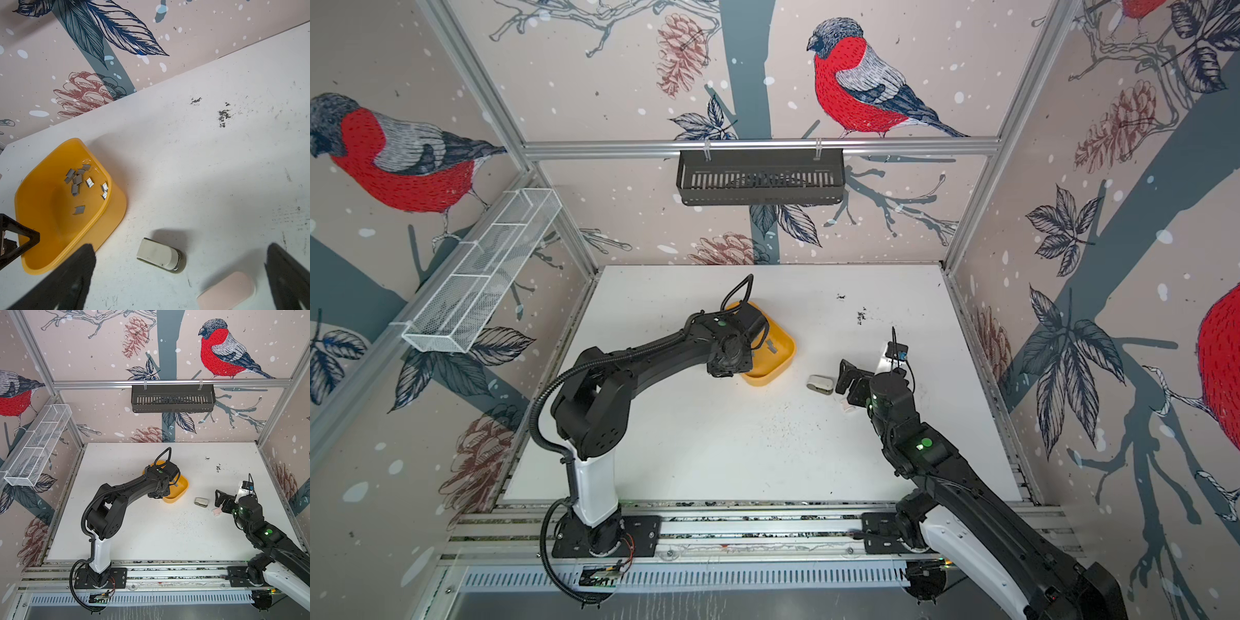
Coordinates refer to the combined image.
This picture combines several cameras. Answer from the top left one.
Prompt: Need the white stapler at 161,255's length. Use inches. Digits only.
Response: 2.6

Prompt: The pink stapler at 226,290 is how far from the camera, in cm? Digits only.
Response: 17.6

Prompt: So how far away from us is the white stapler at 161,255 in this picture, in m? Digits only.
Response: 0.214

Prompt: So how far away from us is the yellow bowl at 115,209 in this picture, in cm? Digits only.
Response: 27.8

